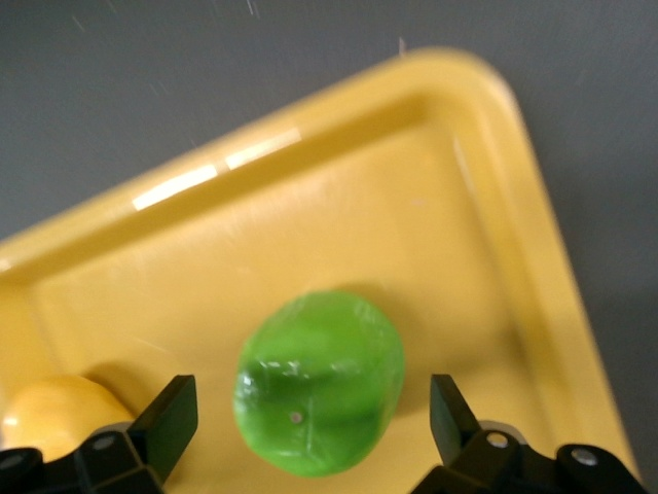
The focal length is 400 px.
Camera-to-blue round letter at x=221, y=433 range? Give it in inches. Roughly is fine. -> not in the image
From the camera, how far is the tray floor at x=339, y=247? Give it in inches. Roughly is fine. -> 8
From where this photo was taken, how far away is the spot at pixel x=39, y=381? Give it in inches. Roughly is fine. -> 9
